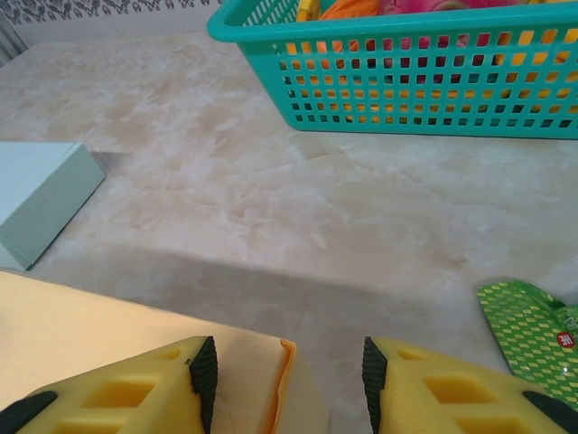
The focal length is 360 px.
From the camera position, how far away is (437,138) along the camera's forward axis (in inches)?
11.10

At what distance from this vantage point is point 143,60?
1.640ft

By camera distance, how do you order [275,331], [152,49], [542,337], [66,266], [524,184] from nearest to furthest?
[542,337]
[275,331]
[524,184]
[66,266]
[152,49]

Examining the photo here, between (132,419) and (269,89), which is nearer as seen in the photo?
(132,419)

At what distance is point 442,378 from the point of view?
2.74 inches

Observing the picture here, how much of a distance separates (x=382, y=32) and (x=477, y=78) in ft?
0.245

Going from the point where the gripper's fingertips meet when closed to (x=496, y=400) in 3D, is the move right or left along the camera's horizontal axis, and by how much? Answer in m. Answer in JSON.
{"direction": "right", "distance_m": 0.035}

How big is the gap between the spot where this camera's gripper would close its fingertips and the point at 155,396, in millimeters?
40

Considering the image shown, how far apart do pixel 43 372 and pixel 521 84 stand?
0.915 ft

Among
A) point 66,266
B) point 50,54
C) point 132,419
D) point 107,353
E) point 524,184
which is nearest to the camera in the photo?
point 132,419

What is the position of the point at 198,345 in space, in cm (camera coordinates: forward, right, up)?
(8.3, -2.1, -2.9)

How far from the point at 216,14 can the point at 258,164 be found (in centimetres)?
11.5

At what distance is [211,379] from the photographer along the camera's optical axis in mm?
89

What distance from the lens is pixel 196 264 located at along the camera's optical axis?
24.8 cm

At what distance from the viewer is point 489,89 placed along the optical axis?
233 mm

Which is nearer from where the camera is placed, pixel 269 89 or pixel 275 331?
pixel 275 331

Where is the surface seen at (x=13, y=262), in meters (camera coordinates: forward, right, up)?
(0.270, -0.212, -0.032)

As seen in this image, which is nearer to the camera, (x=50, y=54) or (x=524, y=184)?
(x=524, y=184)

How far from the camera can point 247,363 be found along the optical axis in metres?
0.099

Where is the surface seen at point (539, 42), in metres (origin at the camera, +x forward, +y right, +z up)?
(0.191, 0.136, 0.097)

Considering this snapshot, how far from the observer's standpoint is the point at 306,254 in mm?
235

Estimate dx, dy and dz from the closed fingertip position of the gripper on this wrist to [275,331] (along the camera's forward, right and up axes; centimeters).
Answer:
(11.2, -0.9, -2.9)

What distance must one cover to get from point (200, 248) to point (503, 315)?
19.2 cm

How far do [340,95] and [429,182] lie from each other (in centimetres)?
9.1

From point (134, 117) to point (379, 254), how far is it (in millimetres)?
323

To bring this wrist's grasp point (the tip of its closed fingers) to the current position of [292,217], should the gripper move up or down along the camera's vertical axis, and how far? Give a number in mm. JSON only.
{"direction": "up", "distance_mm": 38}

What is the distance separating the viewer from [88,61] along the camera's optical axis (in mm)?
540
